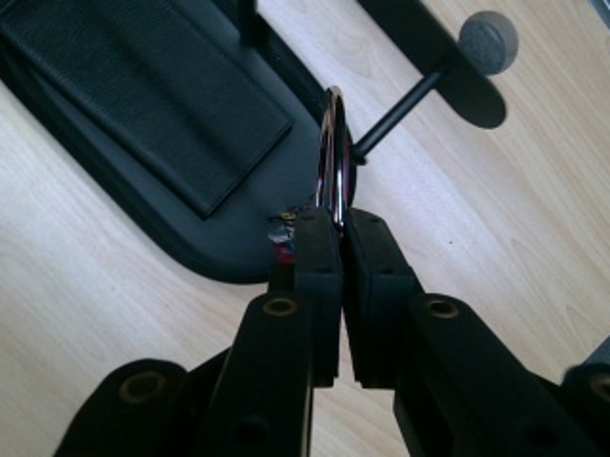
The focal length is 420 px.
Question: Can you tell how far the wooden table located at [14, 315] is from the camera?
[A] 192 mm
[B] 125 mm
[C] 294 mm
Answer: [C] 294 mm

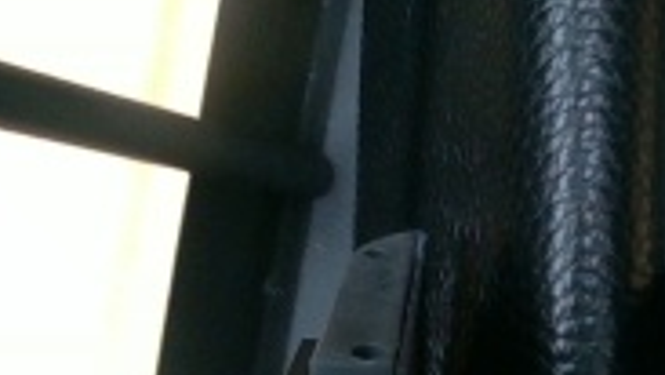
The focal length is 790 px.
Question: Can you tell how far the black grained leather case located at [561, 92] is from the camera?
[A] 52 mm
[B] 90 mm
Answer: [B] 90 mm

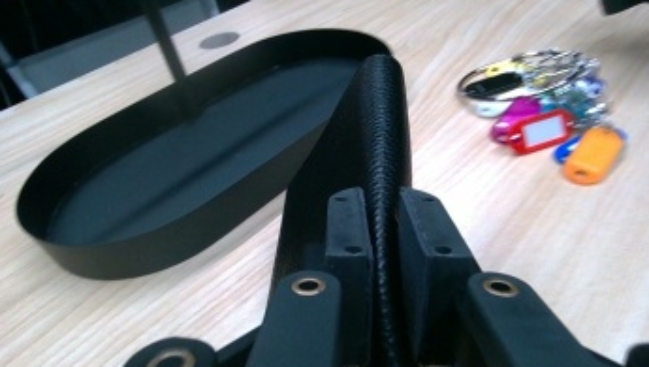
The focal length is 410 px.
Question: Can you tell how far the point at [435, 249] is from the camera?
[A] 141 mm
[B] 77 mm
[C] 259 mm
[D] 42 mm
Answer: [B] 77 mm

